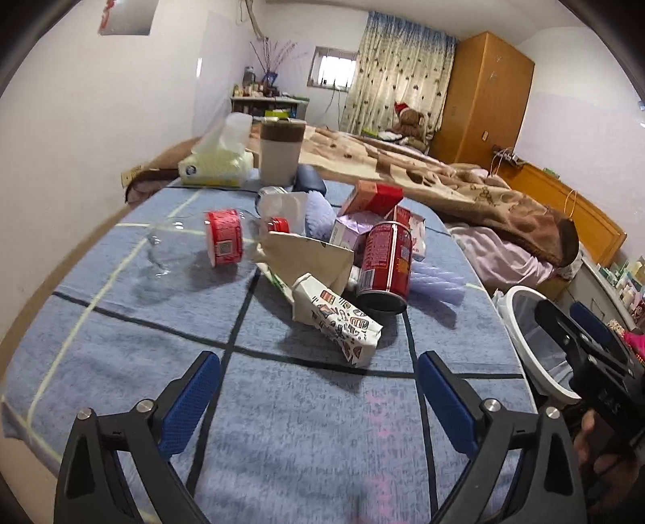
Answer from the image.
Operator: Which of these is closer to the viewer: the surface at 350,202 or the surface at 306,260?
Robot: The surface at 306,260
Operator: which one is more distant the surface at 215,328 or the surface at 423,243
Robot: The surface at 423,243
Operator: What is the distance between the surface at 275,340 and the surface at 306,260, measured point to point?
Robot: 8 cm
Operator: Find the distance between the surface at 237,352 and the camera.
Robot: 18 cm
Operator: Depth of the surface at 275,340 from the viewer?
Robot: 20 cm
